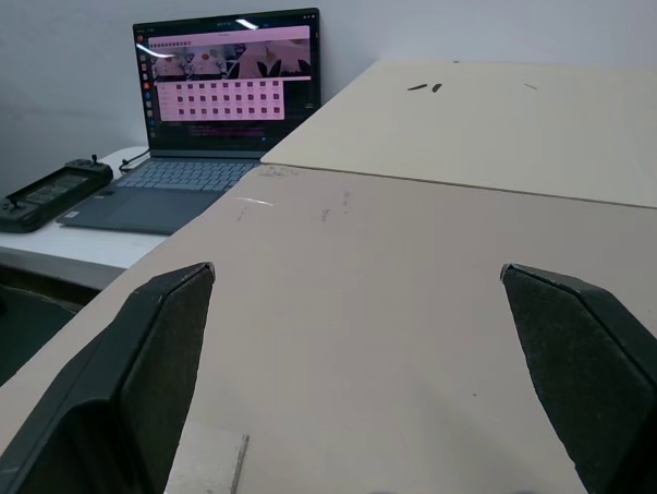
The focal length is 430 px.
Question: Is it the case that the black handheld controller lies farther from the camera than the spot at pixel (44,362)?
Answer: yep

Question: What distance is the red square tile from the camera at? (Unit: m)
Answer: not found

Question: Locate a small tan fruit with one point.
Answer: can't see any small tan fruit

